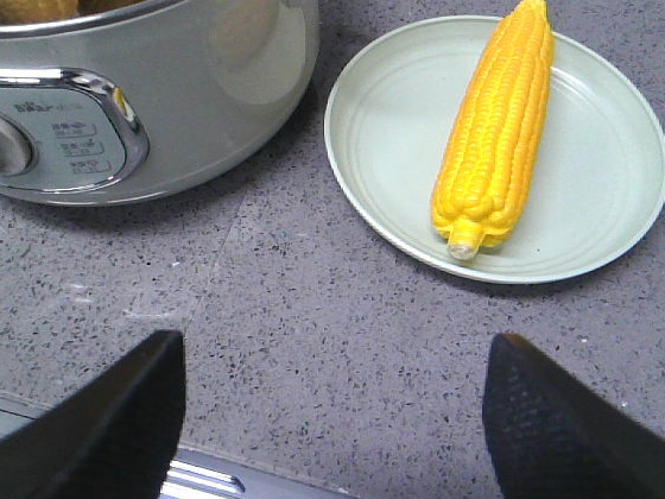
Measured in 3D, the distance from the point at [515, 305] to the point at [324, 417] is 5 inches.
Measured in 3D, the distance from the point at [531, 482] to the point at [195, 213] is 11 inches.
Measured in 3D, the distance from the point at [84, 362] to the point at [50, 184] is 4 inches.
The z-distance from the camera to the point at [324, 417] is 11 inches.
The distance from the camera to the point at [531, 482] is 4 inches.
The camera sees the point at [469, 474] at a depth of 11 inches.
